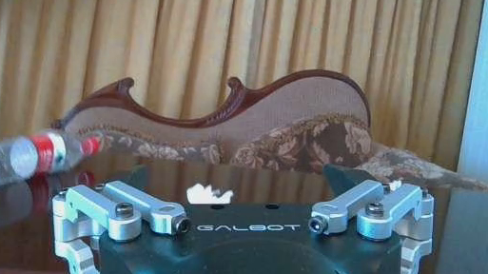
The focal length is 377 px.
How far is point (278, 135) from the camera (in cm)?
180.8
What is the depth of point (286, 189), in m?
0.684
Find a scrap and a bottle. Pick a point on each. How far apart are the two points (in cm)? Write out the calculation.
Scrap: pixel (209, 194), depth ≈ 54.0 cm
Bottle: pixel (31, 155), depth ≈ 56.2 cm
Offset across the image ≈ 27.4 cm
Depth offset = 56.2 - 54.0 = 2.2 cm
Total distance = sqrt(offset across the image^2 + depth offset^2) = sqrt(27.4^2 + 2.2^2) = 27.5 cm
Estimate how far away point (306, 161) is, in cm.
176.1
